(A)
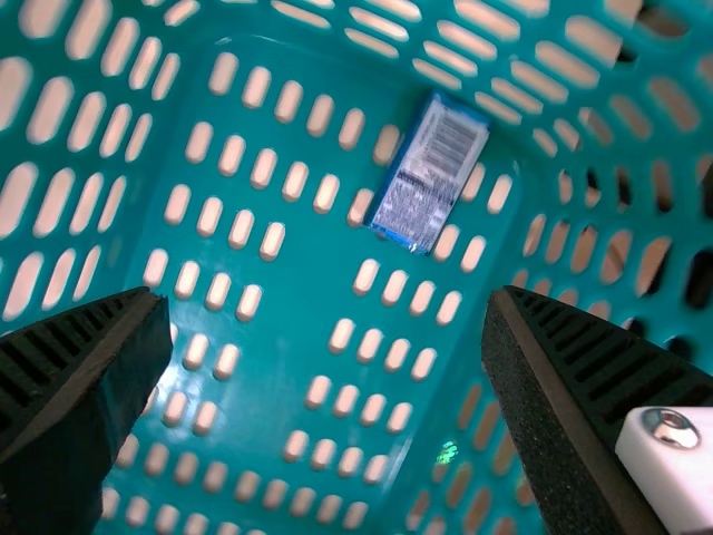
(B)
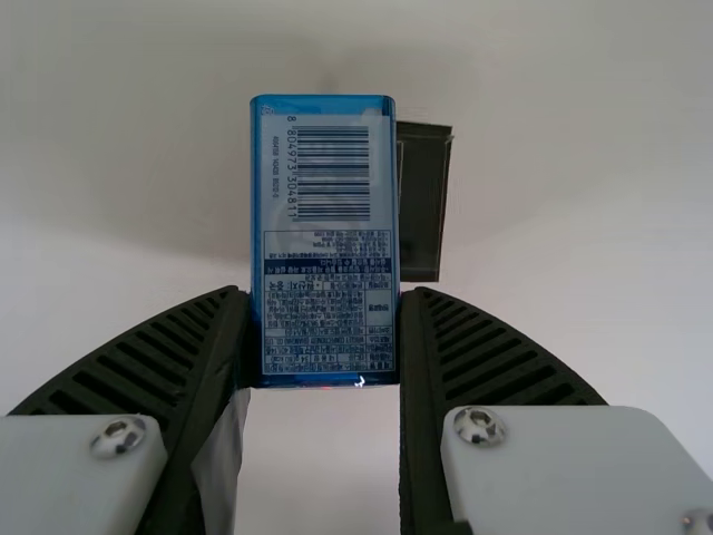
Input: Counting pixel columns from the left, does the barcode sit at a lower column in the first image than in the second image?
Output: no
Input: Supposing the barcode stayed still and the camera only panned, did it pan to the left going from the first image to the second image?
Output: no
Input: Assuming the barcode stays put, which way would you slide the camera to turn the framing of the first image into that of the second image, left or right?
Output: right
